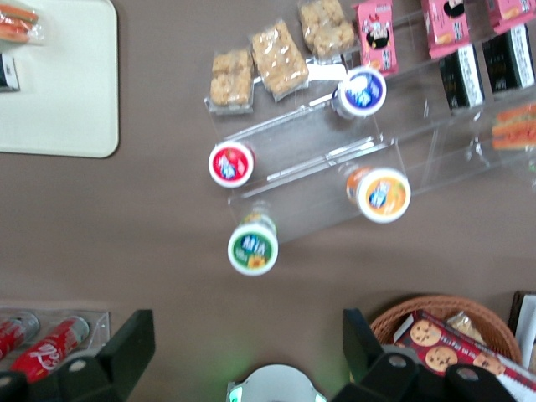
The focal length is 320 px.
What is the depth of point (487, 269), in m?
0.59
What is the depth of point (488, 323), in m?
0.56
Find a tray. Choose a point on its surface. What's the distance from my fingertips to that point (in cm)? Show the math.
Where the fingertips would meet: pixel (251, 312), depth ≈ 15.5 cm
Tray: pixel (64, 110), depth ≈ 56.3 cm
Forward = object depth − fingertip depth = 56.3 − 15.5 = 40.8 cm
Right of the fingertips ≈ -35.6 cm
Down from the fingertips ≈ -21.3 cm
Total distance = √(forward² + right² + down²) = √(40.8² + (-35.6)² + (-21.3)²) = 58.2 cm
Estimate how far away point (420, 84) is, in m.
0.54
